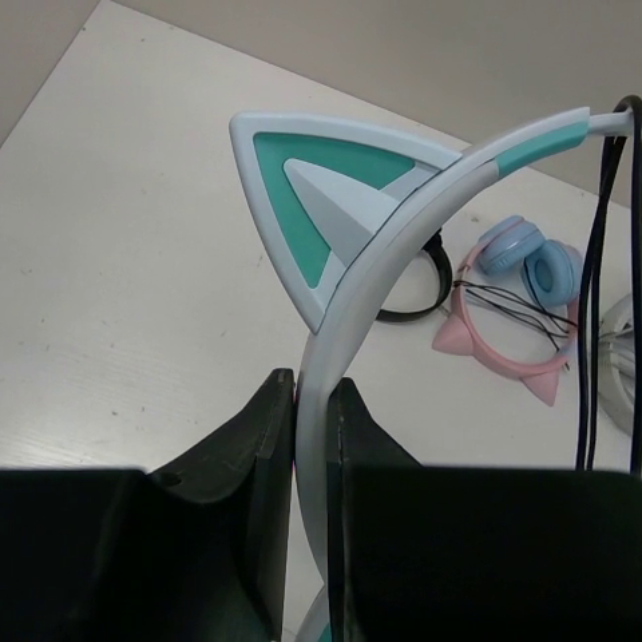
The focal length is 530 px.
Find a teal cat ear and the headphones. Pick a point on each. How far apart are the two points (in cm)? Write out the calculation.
Teal cat ear: pixel (324, 179), depth ≈ 11.8 cm
Headphones: pixel (514, 244), depth ≈ 64.2 cm
Gap in the image plane ≈ 23.2 cm
Depth gap = 64.2 − 11.8 = 52.4 cm
Straight-line distance = √(gap in the image plane² + depth gap²) = √(23.2² + 52.4²) = 57.3 cm
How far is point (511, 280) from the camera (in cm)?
70.5
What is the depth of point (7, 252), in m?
0.521
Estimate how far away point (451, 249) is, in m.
0.699
